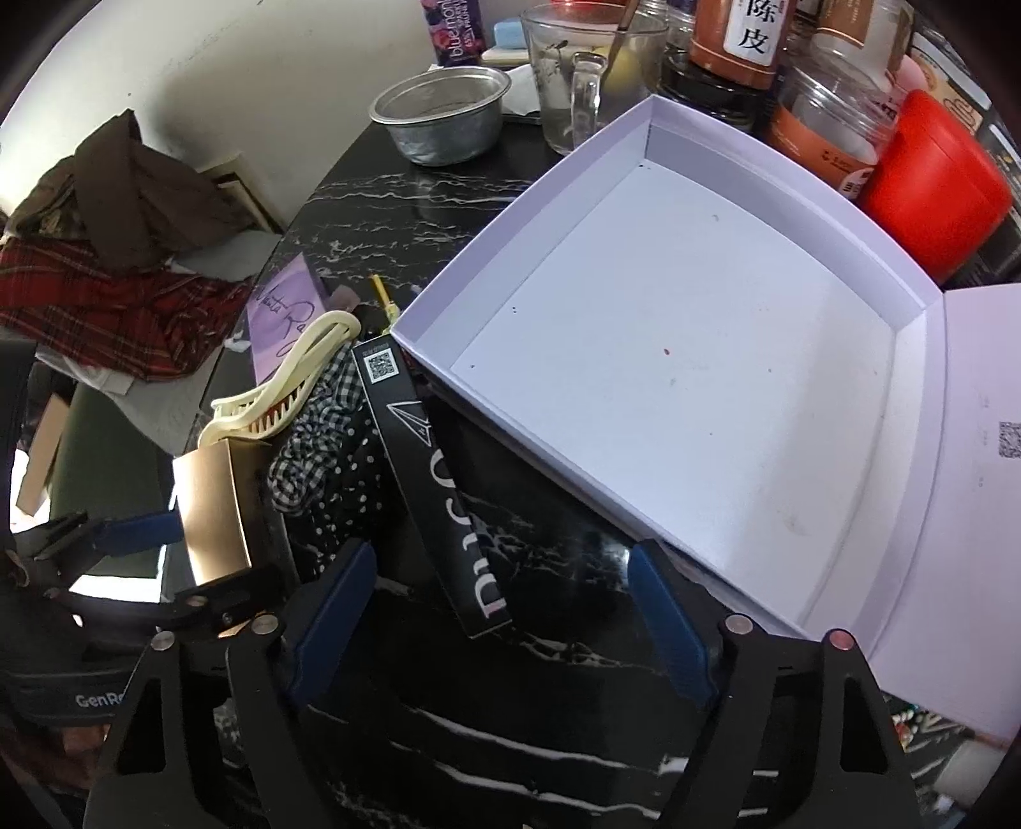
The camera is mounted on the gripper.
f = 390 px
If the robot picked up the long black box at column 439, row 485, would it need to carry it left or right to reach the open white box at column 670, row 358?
Right

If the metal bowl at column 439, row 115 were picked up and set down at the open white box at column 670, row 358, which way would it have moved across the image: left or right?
Right

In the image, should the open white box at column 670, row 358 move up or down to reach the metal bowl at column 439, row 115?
Up

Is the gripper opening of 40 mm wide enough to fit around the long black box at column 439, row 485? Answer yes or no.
Yes

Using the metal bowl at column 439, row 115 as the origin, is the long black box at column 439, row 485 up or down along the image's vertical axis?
Down

